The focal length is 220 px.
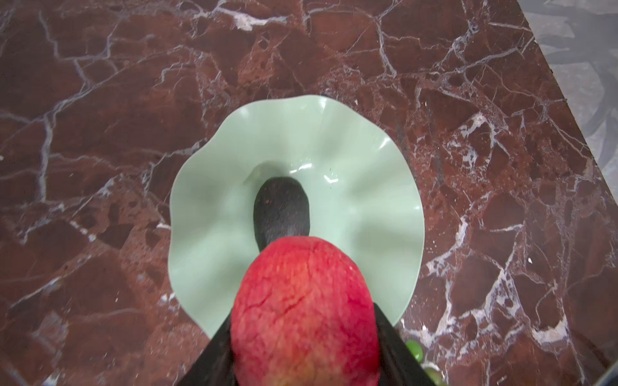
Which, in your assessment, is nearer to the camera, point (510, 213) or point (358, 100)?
point (358, 100)

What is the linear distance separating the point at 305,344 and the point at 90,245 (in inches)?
10.26

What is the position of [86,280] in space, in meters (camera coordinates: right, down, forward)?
(-0.214, 0.080, 0.209)

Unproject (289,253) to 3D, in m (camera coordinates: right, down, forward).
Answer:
(-0.006, 0.020, 0.077)

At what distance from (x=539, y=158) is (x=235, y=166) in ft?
1.432

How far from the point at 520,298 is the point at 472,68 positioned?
31.2 centimetres

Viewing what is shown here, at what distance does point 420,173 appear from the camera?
0.943 ft

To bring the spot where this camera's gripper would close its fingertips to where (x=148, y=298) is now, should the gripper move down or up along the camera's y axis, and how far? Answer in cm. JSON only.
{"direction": "down", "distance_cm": 4.9}

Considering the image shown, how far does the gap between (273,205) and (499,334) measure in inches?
13.20

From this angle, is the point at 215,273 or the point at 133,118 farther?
the point at 133,118

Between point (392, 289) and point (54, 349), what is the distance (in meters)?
0.317

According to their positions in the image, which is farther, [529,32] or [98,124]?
[529,32]

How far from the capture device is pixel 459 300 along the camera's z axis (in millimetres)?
277

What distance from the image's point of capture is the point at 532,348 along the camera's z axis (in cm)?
28.8

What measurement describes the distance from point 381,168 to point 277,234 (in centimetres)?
12.1

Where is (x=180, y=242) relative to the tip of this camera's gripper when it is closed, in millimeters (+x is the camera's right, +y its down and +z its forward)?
(-102, -13, 81)

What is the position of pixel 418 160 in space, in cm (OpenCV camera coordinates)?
(14.8, -3.9, 28.9)

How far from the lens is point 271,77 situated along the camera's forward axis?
0.869ft

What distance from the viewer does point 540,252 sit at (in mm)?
308

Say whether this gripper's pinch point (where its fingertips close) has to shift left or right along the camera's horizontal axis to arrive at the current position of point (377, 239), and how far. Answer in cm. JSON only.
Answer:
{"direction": "right", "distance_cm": 7.6}

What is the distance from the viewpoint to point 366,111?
0.283 metres

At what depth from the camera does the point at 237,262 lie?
0.713ft

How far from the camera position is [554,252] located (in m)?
0.312

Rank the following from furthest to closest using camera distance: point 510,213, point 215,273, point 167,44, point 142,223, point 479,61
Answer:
1. point 479,61
2. point 510,213
3. point 167,44
4. point 142,223
5. point 215,273

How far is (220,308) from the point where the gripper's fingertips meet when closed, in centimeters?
11.8

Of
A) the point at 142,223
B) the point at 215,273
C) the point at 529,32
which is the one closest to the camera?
the point at 215,273

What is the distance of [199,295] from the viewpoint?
176 mm
